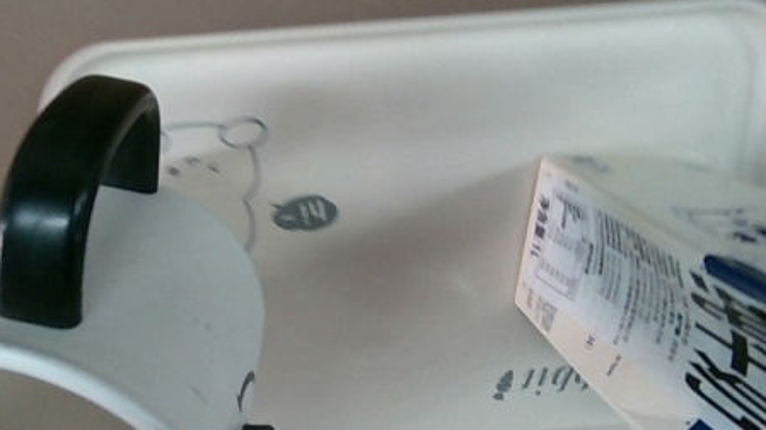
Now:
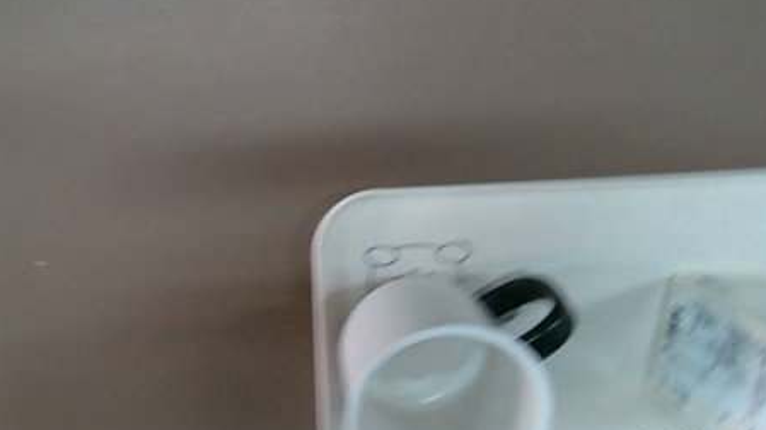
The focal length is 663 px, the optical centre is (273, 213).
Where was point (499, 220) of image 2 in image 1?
[303, 88]
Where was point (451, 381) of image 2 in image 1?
hidden
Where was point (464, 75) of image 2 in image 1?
out of view
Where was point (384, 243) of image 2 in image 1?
hidden
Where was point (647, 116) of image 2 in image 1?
out of view
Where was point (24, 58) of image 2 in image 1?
out of view
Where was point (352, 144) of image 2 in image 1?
out of view
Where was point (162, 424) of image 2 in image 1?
out of view
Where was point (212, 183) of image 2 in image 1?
out of view
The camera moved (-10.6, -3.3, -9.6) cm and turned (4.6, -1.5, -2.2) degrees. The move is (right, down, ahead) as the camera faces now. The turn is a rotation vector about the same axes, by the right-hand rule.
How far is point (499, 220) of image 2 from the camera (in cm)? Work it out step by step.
In image 1: (303, 88)
Lens distortion: small
Corrected for the turn = (303, 88) rotated by (-4.6, 1.5, 2.2) degrees = (324, 144)
Parallax in x = 324 - 499 = -175 px
Pixels from centre = 324 - 273 = 51 px
Depth = (focal length * move right - pixels from centre * move ahead) / parallax = (663 * (-10.6) - 51 * (-9.6)) / (-175) = (-7027.8 - (-489.6)) / (-175) = -6538.2 / (-175) = 37.4 cm
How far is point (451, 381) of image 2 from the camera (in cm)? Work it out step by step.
In image 1: hidden, so can't triangulate
Depth by eye: about 39.5 cm
